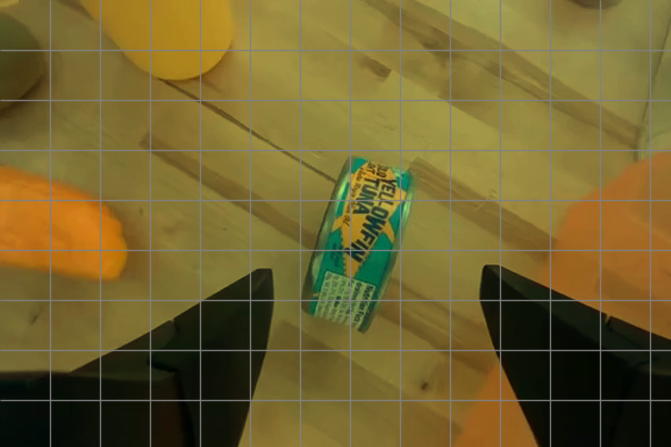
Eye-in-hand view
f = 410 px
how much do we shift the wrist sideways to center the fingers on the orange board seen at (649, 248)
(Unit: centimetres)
Around 18.5 centimeters right.
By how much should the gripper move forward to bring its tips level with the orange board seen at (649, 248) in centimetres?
Close to 14.2 centimeters.
